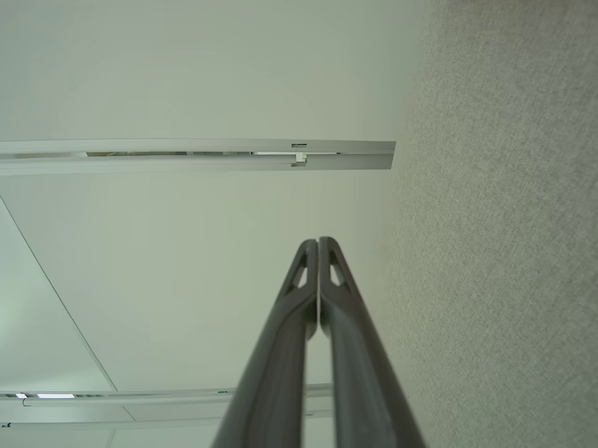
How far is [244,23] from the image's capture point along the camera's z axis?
1.902 ft

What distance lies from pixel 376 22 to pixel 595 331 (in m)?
0.629

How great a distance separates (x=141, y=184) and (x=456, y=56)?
0.758m

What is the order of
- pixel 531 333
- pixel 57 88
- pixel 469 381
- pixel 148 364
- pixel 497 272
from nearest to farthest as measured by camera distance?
pixel 531 333, pixel 497 272, pixel 469 381, pixel 57 88, pixel 148 364

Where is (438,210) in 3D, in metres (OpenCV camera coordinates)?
(0.121, -0.012, 0.262)

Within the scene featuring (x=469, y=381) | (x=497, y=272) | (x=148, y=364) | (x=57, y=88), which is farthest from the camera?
(x=148, y=364)

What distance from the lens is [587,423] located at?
0.130 metres

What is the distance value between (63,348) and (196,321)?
1.627ft

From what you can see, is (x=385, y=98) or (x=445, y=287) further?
(x=385, y=98)

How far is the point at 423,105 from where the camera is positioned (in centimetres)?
30.0

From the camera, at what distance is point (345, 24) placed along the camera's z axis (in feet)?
1.909

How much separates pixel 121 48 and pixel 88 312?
2.795 feet

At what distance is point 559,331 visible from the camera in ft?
0.477

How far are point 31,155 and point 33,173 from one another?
4.6cm

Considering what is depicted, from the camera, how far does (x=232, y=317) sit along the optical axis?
1057 mm

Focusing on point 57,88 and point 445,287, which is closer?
point 445,287

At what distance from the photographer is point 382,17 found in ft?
1.884

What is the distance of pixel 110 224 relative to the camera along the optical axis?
0.849 m

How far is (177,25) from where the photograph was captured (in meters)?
0.586

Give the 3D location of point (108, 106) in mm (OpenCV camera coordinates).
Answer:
(-418, -259, 675)

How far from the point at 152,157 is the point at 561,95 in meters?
0.774

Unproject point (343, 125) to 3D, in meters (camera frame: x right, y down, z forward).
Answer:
(0.102, -0.223, 0.693)

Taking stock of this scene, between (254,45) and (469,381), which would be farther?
(254,45)
